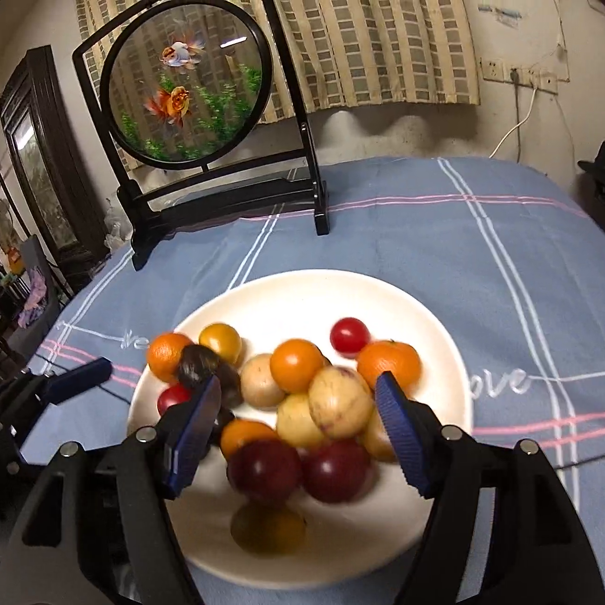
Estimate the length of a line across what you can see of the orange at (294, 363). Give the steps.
True span ≈ 3.4 cm
Edge pixels: (279, 386), (310, 342)
Apparent span = √((310 − 279)² + (386 − 342)²) = 54 px
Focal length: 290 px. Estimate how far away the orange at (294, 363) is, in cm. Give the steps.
Depth = focal length × true span ÷ apparent span = 290 × 3.4 ÷ 54 = 18.3 cm
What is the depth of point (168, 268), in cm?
40.7
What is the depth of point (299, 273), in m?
0.270
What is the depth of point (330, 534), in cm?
13.0
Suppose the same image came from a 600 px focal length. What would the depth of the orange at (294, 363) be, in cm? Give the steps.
Depth = focal length × true span ÷ apparent span = 600 × 3.4 ÷ 54 = 37.8 cm
